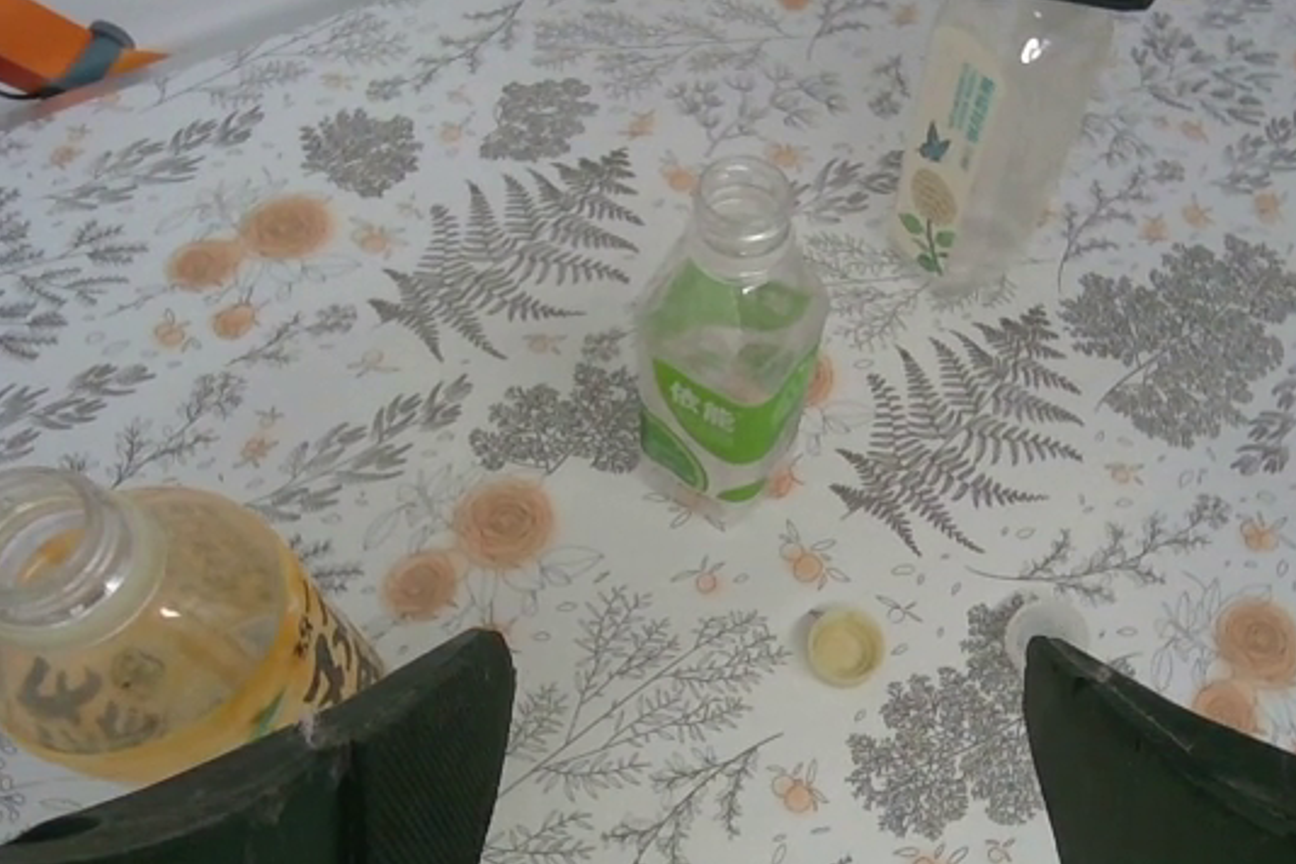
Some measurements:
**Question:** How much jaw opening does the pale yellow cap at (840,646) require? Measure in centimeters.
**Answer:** 3.3 centimeters, roughly.

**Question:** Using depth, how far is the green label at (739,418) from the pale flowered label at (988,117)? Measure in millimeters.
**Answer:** Around 170 millimeters, point to point.

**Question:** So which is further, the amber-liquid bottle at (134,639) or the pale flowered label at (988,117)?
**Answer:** The pale flowered label lies farther out.

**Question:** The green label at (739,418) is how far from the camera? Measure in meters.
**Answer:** Close to 0.330 meters.

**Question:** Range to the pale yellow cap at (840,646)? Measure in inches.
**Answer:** That's 15.2 inches.

